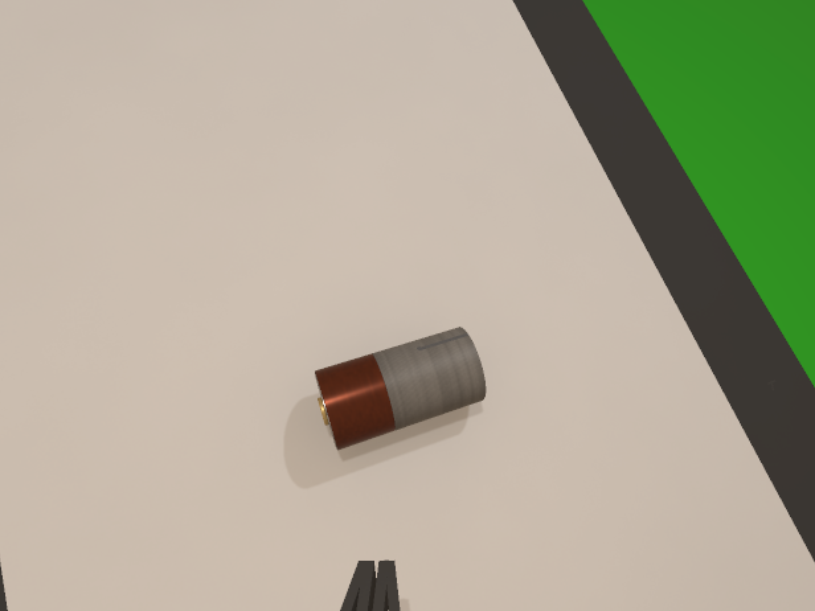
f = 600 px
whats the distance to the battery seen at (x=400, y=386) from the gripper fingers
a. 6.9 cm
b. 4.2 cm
a. 6.9 cm
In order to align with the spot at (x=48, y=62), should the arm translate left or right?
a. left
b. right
a. left
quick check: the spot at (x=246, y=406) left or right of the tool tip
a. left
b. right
a. left
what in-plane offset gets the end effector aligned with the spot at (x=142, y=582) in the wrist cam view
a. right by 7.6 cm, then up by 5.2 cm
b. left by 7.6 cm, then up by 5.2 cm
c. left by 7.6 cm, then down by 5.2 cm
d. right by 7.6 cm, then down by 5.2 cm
c. left by 7.6 cm, then down by 5.2 cm
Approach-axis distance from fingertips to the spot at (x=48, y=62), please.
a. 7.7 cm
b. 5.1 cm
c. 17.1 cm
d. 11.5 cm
c. 17.1 cm
